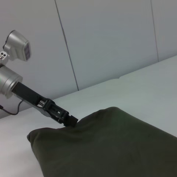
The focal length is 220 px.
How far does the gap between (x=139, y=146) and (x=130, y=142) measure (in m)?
0.023

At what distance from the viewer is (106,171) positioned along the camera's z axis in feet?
1.187

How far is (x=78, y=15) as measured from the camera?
792 millimetres

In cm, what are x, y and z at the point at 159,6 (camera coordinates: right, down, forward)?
(29.1, -33.3, 91.0)

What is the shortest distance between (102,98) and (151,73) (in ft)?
0.801

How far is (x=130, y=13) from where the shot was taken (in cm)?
86.6

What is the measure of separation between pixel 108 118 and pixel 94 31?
42.1 centimetres

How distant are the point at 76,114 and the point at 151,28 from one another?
0.521 m

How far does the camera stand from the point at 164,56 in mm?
977

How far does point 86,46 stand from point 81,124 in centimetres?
39.0

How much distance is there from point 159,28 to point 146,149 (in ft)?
2.225

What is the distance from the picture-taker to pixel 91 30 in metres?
0.824

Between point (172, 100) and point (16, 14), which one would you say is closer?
point (172, 100)

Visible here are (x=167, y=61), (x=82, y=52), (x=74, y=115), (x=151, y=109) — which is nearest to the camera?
(x=151, y=109)

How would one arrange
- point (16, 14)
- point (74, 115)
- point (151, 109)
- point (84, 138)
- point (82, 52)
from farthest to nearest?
point (82, 52) > point (16, 14) > point (74, 115) > point (151, 109) > point (84, 138)

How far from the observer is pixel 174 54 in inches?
39.11

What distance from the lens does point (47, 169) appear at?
15.87 inches

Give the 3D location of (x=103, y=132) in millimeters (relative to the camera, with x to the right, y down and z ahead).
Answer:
(33, 95, 477)

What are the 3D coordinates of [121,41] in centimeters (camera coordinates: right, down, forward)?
(12.9, -18.4, 88.0)

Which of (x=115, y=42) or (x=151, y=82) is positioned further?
(x=115, y=42)

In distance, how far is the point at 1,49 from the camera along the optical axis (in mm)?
726

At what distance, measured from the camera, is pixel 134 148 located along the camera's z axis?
1.322 feet

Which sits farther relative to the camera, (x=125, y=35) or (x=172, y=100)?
(x=125, y=35)
